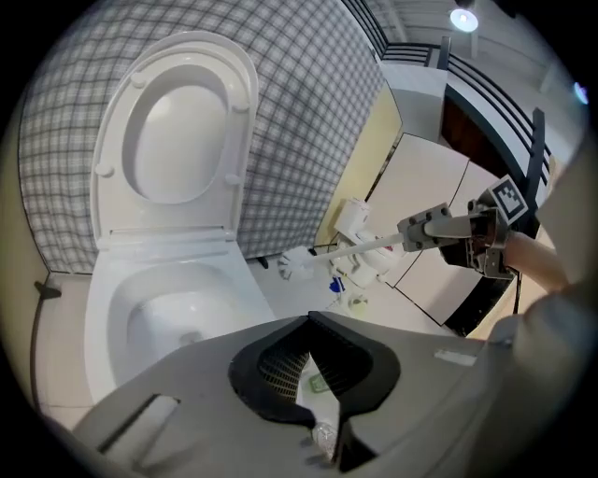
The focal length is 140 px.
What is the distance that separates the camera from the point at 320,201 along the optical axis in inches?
41.85

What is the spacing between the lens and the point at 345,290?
107.7 cm

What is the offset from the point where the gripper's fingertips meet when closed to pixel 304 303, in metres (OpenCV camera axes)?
(0.011, 0.342, 0.717)

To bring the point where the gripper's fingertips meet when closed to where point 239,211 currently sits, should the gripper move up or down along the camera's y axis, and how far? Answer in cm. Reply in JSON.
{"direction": "up", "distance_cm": 13.5}

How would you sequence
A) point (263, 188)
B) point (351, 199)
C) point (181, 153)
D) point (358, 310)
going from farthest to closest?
point (351, 199), point (358, 310), point (263, 188), point (181, 153)

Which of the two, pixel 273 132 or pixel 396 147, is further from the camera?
pixel 396 147

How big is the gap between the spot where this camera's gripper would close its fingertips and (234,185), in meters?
0.350

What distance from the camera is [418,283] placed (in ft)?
4.230

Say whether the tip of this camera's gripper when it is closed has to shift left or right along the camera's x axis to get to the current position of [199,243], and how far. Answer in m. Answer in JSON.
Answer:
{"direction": "left", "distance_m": 0.266}

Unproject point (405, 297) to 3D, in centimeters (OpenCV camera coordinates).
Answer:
(119.4, 66.0, 134.4)

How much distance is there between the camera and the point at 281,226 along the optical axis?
37.12 inches

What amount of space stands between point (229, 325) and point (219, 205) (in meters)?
0.335

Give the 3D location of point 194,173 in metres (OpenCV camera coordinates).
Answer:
(-0.269, -0.170, 0.288)

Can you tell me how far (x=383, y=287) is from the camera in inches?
53.96

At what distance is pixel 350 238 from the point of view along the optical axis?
116.7 cm

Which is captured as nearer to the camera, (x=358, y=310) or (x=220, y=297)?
(x=220, y=297)

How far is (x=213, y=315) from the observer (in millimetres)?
339

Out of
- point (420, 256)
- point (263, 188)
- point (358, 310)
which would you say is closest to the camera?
point (263, 188)

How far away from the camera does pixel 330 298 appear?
3.119 ft

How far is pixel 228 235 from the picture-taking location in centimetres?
37.8

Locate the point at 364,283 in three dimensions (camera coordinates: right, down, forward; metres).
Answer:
(0.597, 0.406, 1.227)

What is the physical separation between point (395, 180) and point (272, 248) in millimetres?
1632

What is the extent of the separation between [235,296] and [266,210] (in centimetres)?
58.5

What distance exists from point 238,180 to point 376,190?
5.752 ft

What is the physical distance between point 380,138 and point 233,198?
149.1cm

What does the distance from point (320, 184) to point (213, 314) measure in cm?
94.9
